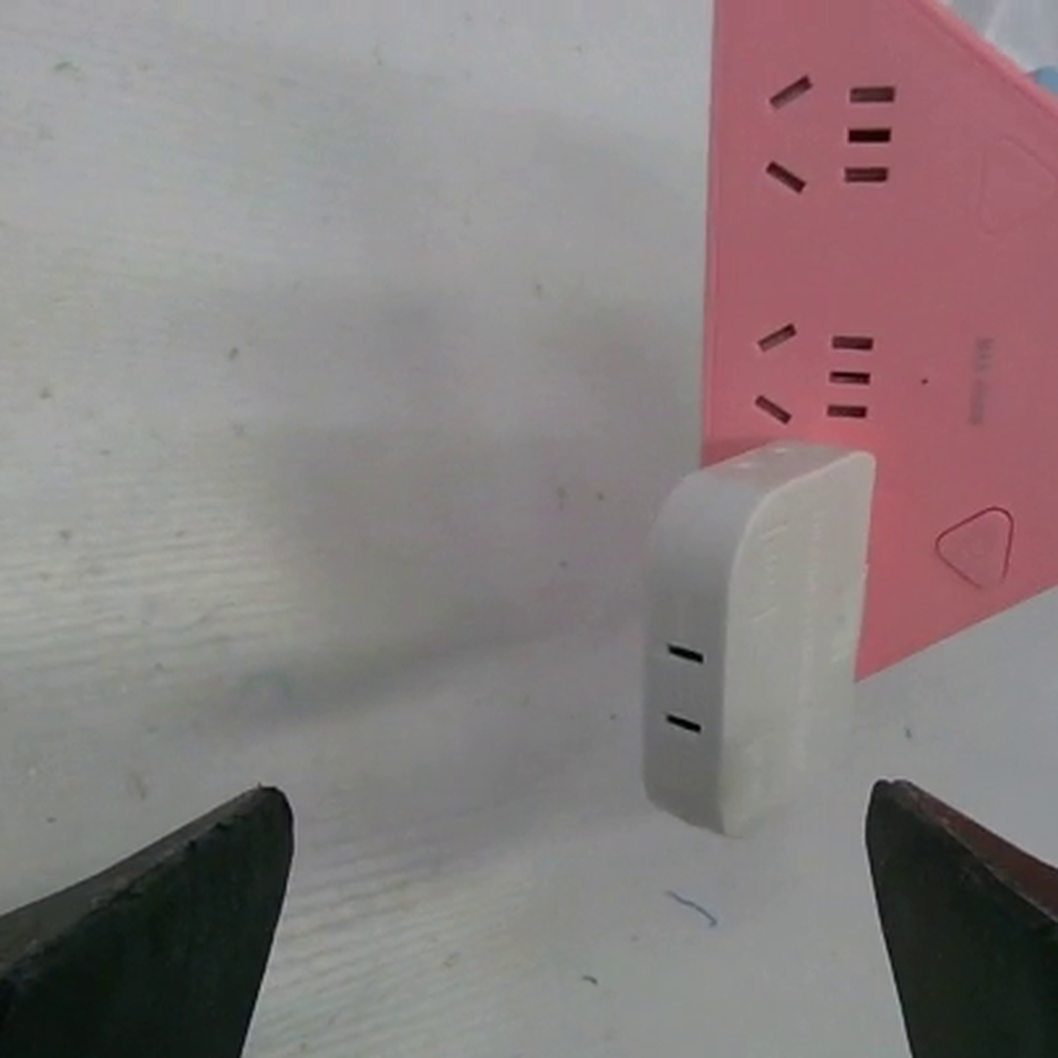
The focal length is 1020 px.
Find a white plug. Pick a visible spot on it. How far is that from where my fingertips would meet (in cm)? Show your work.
Where the fingertips would meet: pixel (580, 802), depth: about 14.8 cm
White plug: pixel (762, 535), depth: about 15.8 cm
Ahead = object depth - fingertip depth = 15.8 - 14.8 = 1.0 cm
Right of the fingertips: about 2.8 cm
Down from the fingertips: about -4.0 cm
Total distance = sqrt(ahead^2 + right^2 + down^2) = sqrt(1.0^2 + 2.8^2 + (-4.0)^2) = 5.0 cm
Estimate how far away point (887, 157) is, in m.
0.172
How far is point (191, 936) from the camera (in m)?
0.113
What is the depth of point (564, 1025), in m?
0.283
